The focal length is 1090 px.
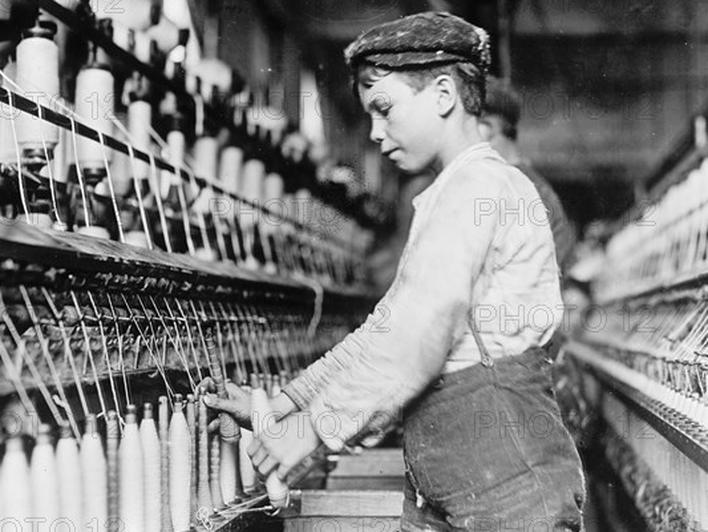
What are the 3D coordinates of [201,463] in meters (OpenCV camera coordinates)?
(-0.34, 0.43, 2.39)

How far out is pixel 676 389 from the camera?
358 centimetres

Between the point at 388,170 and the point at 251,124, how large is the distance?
554 cm

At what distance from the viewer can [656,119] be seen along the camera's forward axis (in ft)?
30.2

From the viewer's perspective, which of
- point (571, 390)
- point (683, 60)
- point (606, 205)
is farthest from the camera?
point (606, 205)

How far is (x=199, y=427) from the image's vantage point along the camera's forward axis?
2373mm

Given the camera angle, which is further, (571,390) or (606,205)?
(606,205)

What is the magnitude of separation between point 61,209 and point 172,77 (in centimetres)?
126

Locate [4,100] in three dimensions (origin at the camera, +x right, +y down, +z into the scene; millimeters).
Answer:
(-687, -325, 2130)

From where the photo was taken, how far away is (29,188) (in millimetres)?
2492

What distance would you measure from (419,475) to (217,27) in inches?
143

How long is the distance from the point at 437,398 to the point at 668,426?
57.6 inches

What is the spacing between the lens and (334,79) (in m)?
8.03

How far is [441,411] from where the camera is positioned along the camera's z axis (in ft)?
6.14

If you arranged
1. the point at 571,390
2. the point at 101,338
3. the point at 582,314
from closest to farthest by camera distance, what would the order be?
the point at 101,338
the point at 571,390
the point at 582,314

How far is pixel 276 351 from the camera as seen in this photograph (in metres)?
3.79

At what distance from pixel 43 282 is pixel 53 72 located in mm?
956

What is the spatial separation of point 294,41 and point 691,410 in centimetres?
438

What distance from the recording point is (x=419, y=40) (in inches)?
75.3

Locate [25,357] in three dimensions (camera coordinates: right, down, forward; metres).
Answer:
(-0.59, 0.16, 1.95)

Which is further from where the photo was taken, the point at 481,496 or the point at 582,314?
the point at 582,314

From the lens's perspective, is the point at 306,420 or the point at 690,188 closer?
the point at 306,420

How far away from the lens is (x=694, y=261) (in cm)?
482
